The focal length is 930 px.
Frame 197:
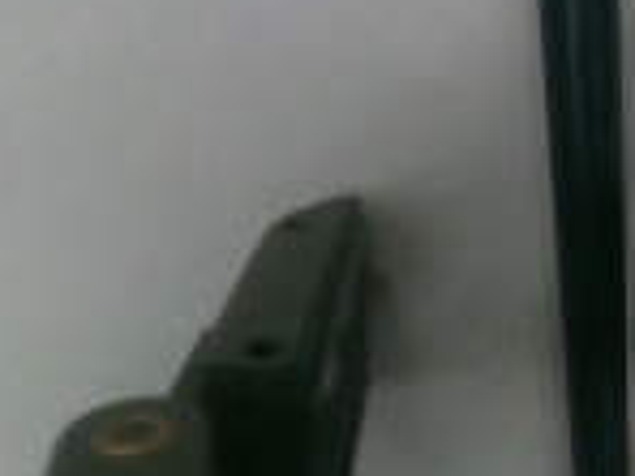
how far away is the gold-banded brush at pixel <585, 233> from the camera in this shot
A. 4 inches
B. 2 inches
A
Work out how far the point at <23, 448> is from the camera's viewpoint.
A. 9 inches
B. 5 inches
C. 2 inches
B
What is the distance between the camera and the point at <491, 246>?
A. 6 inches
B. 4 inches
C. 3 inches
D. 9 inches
B
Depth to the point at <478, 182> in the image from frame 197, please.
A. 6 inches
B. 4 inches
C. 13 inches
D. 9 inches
B
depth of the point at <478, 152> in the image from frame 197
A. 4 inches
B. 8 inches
A
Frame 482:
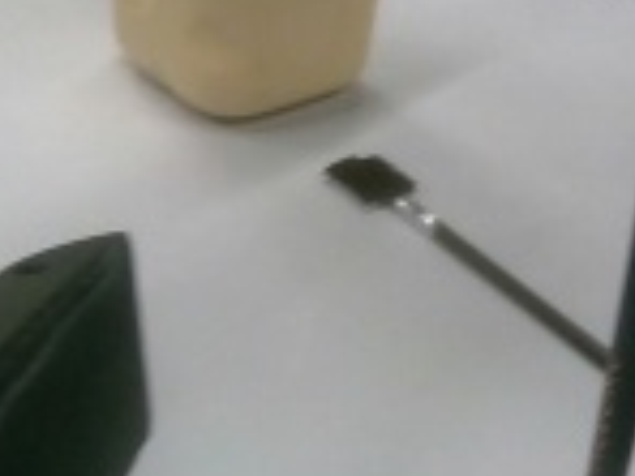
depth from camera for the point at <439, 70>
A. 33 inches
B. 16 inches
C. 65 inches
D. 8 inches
B
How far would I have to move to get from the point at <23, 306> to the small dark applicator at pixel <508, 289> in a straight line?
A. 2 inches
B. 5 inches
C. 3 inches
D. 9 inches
D
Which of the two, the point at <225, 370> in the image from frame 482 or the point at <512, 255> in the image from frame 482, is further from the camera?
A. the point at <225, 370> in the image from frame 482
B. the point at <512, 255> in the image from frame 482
B
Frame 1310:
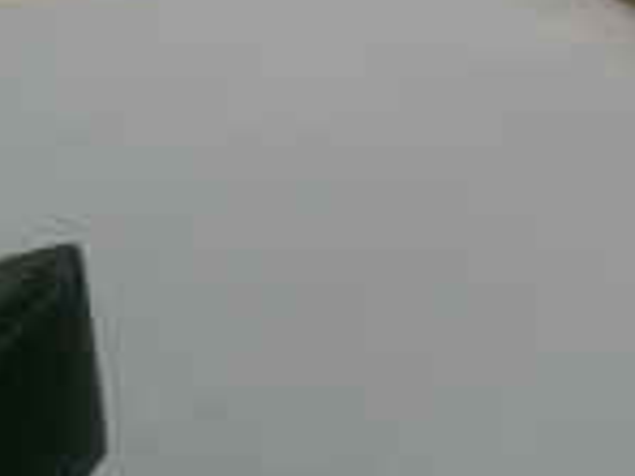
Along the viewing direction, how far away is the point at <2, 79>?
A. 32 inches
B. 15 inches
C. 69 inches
B
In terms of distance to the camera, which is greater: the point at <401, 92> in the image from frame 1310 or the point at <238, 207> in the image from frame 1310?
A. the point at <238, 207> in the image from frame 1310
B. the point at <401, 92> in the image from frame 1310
B
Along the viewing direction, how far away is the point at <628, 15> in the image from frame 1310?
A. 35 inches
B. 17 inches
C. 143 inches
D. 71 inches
B
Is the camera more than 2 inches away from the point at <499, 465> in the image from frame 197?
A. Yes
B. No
A
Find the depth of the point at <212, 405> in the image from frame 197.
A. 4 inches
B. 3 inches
B
